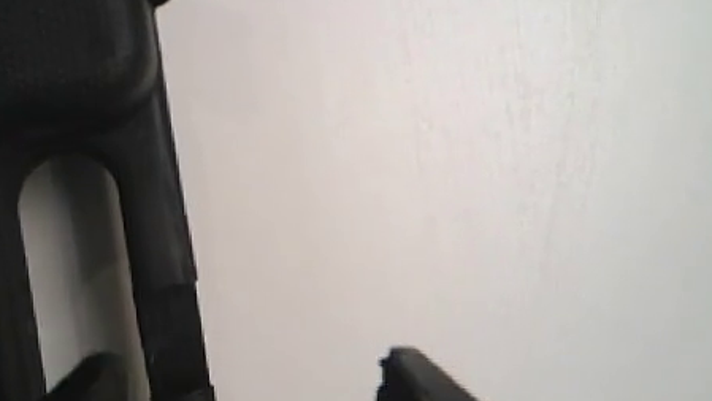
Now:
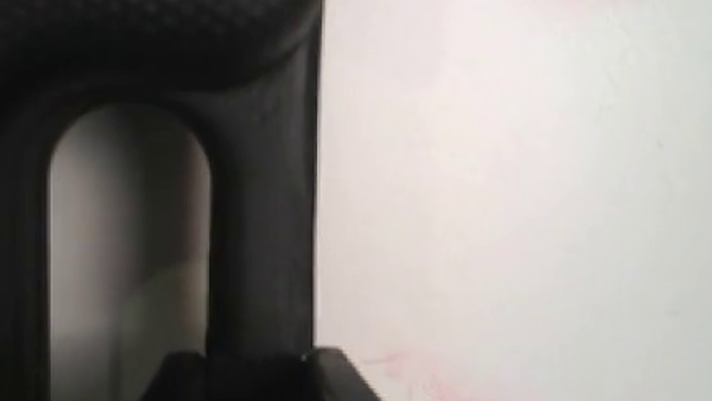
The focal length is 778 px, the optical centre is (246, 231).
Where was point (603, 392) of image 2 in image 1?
out of view
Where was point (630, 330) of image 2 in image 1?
out of view
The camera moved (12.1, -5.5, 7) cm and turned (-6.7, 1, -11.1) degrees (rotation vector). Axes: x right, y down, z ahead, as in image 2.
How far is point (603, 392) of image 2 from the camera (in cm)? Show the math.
In image 1: out of view, so can't triangulate
Depth: about 14.8 cm
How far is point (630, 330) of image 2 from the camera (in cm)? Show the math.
In image 1: out of view, so can't triangulate
Depth: about 14.6 cm
